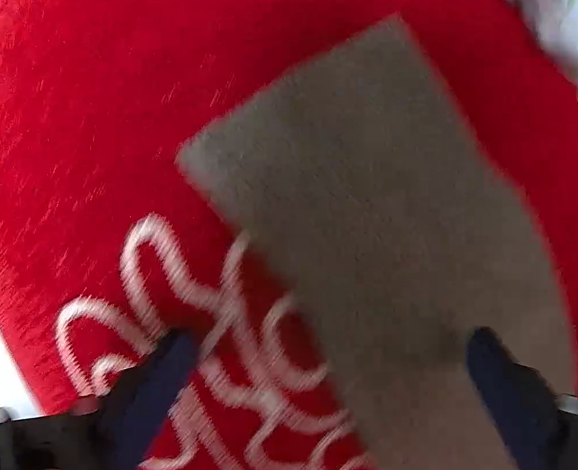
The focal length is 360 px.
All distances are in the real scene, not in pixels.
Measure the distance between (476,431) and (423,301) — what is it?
79 millimetres

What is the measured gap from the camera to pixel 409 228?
0.106 meters

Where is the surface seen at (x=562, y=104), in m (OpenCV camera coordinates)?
(0.120, -0.059, 0.116)

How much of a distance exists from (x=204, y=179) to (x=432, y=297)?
8.2 cm

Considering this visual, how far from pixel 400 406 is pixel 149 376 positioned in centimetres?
8.8

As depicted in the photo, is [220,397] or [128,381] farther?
[220,397]

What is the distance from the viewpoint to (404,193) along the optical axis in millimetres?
104

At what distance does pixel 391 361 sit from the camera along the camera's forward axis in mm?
112

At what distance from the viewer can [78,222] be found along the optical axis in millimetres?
94

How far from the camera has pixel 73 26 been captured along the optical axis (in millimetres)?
86

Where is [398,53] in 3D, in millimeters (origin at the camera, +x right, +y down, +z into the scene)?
(33, -58, 98)

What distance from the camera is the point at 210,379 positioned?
0.105 metres

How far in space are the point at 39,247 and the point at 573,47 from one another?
203 mm

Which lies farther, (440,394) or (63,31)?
(440,394)

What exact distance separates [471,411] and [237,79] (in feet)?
0.502

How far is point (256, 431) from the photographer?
109mm

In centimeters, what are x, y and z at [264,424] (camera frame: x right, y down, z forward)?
(-1.0, 6.4, 10.9)

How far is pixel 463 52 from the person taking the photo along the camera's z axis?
0.102 metres

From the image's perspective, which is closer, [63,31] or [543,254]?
[63,31]

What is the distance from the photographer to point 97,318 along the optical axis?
0.098 meters

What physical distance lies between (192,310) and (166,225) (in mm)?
26
